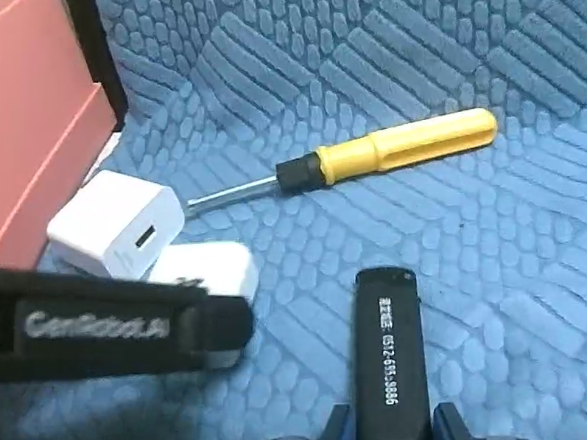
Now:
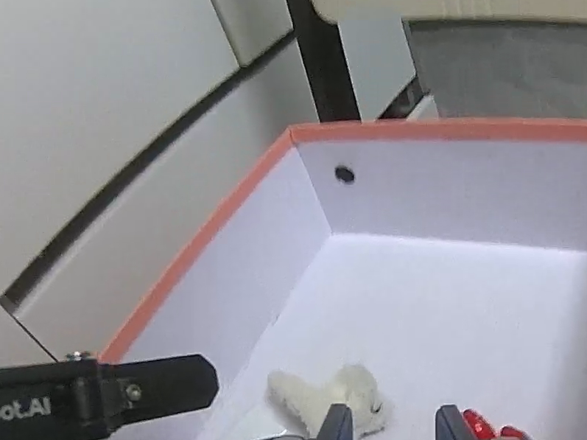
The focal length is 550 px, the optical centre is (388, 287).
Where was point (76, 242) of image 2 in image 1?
out of view
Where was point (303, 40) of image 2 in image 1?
out of view
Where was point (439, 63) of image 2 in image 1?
hidden
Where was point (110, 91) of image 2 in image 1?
out of view
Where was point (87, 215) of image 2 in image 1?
out of view
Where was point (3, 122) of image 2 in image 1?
out of view
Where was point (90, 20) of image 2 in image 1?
out of view
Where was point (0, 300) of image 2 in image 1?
out of view
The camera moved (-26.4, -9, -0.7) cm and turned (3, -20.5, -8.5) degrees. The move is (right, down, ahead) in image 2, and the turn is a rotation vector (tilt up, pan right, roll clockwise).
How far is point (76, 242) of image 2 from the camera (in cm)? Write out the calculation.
Same point in image 1: out of view, so can't triangulate
Depth ≈ 45.1 cm
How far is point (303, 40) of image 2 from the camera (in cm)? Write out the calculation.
Same point in image 1: out of view, so can't triangulate
Depth ≈ 46.3 cm
